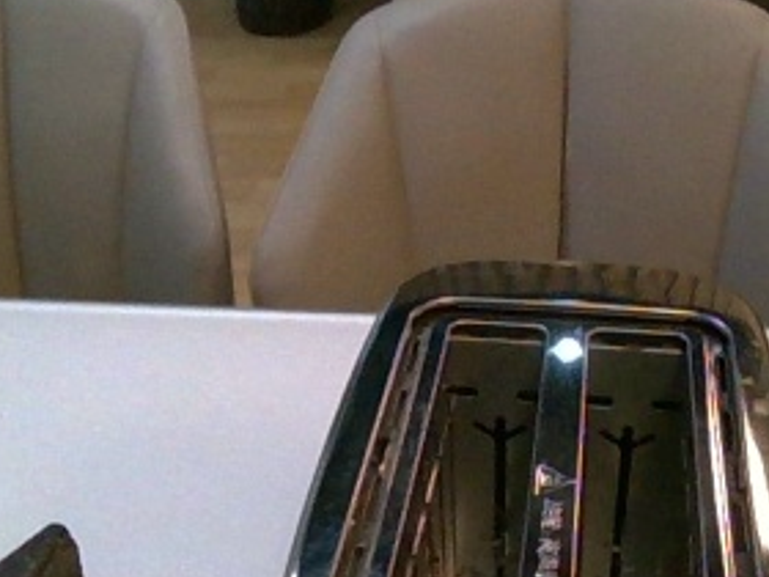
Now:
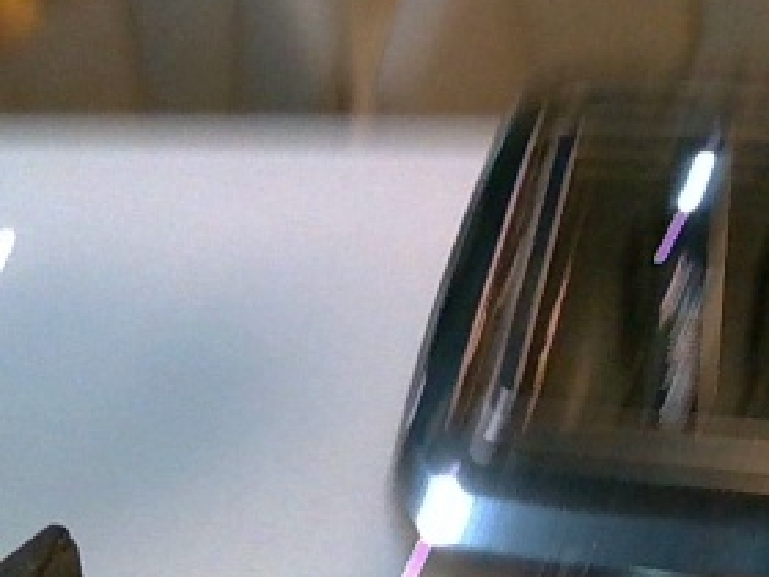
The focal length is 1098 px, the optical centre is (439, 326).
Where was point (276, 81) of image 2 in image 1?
[156, 257]
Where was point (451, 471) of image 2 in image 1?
out of view
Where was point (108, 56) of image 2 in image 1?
out of view
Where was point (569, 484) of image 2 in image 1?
out of view
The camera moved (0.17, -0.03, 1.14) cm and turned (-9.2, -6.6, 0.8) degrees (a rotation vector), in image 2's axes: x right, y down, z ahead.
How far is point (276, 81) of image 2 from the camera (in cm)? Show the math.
Same point in image 1: (156, 257)
Lens distortion: small
Corrected for the turn = (156, 257) rotated by (9.2, 6.6, -0.8) degrees = (281, 83)
Parallax in x = 281 − 276 = 5 px, too small to triangulate
Depth ≈ 88.4 cm
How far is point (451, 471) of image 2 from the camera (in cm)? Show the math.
Same point in image 1: out of view, so can't triangulate
Depth ≈ 28.1 cm
